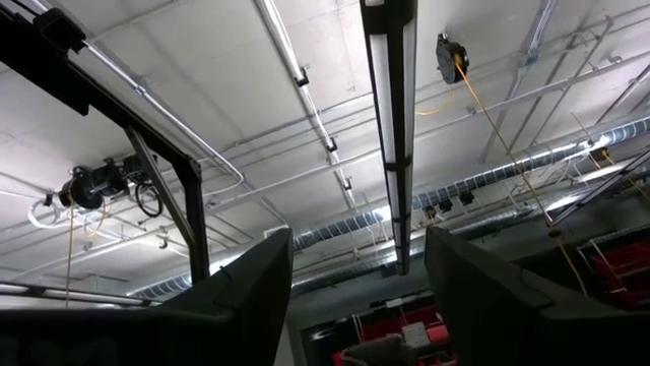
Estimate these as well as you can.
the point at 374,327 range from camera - 4.4 meters
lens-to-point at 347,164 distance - 3.4 meters
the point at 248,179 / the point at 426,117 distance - 1.8 meters
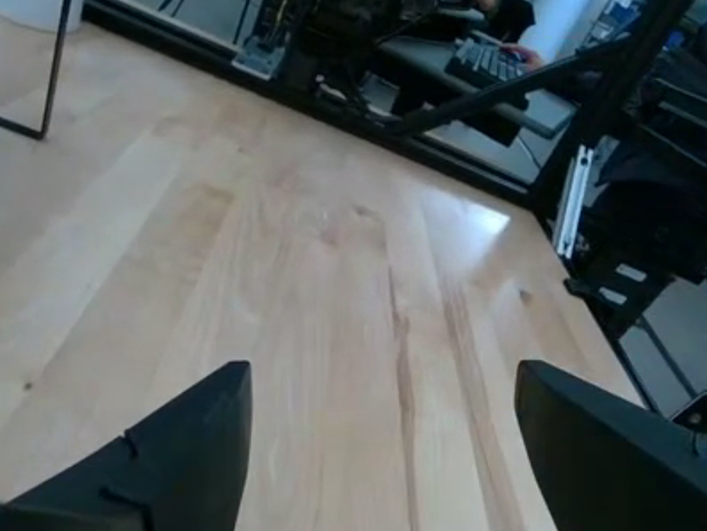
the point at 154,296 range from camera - 0.3 meters
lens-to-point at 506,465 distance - 0.3 meters
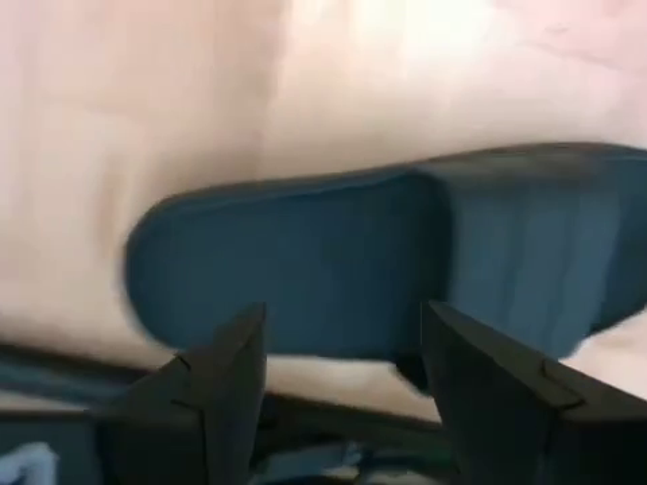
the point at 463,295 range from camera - 0.2 meters
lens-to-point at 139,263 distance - 0.2 meters
